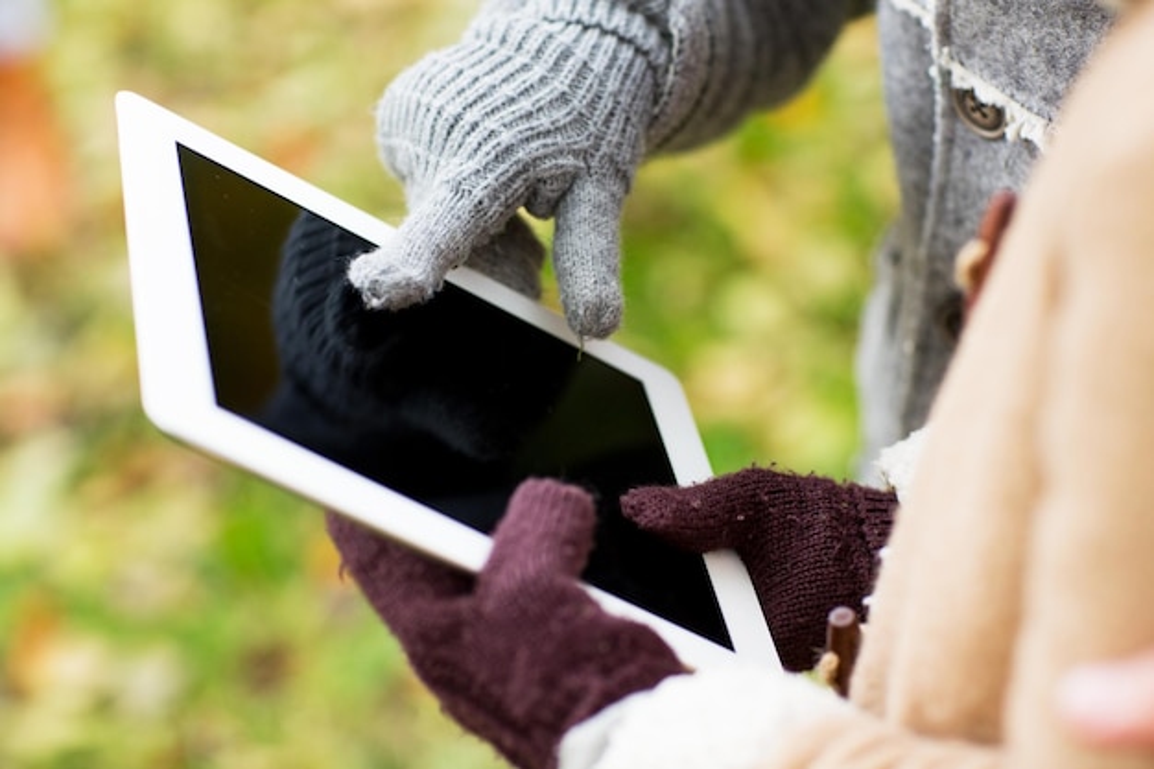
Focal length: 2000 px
Q1. Let me know whether the burgundy knitted glove at pixel (780, 543) exceeds 0.1 meters in width. Yes or no?
A1. no

Q2. length the tablet computer please
A2. 0.266 meters

Q3. Where along the depth axis is the burgundy knitted glove at pixel (780, 543), counting from the camera?
A3. 0.670 meters

